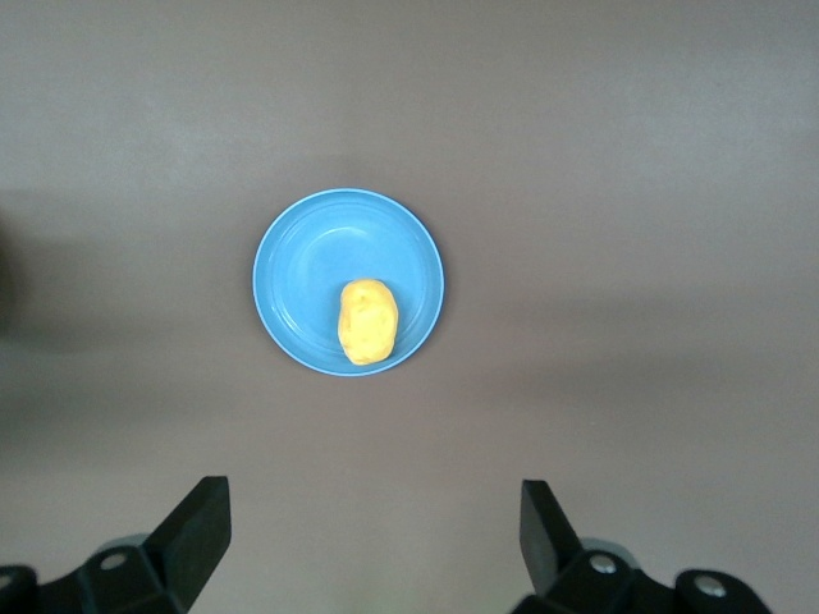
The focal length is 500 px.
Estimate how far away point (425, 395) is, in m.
0.567
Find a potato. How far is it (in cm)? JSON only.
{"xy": [367, 319], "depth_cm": 49.8}
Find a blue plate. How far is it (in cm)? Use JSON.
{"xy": [337, 237], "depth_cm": 52.4}
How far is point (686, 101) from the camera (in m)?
0.508
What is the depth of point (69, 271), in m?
0.535
